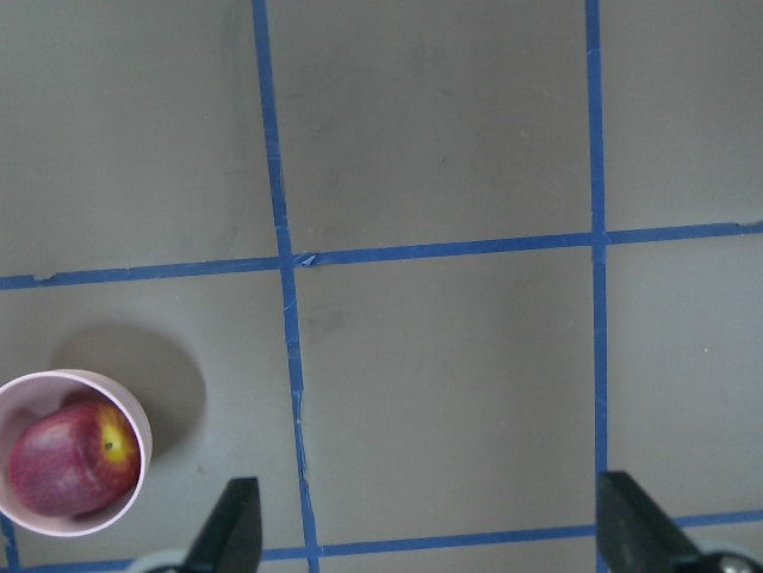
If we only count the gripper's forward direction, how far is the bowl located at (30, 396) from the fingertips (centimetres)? That'd be 23.6 cm.
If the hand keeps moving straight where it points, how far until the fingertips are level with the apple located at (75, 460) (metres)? 0.189 m forward.
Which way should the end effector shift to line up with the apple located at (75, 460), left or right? Left, I think.
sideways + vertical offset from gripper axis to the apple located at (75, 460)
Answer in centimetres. The gripper should go 21.4 cm left and 7.4 cm down.
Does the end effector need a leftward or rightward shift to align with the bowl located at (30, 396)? Going by the photo, left.
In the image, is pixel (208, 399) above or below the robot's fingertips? In the image, pixel (208, 399) is above the robot's fingertips.
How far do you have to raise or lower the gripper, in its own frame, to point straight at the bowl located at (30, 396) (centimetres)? For the arm to point straight at the bowl located at (30, 396), its up/down shift in the gripper's frame is 4.7 cm down.
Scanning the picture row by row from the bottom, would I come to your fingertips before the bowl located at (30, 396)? Yes.
